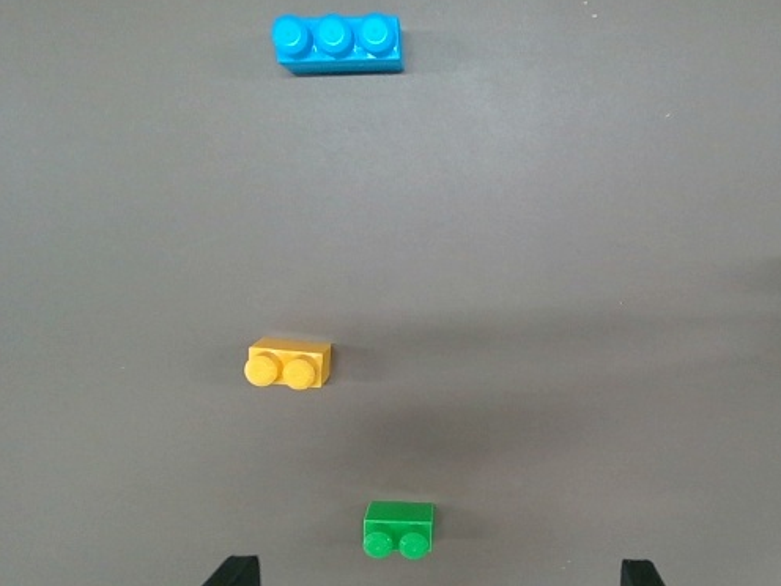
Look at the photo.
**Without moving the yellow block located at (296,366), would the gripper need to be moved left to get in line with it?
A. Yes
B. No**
A

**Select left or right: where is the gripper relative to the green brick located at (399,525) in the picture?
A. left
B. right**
B

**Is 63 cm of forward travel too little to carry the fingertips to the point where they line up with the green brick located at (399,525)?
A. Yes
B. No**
B

